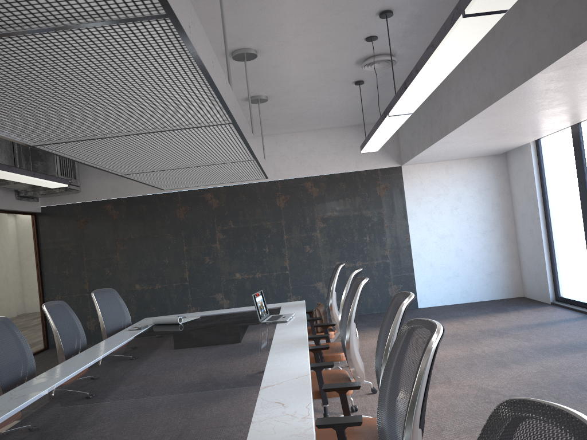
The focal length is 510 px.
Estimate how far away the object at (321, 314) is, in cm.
556.6
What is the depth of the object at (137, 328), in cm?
519.9
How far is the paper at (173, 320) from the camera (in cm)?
547.2
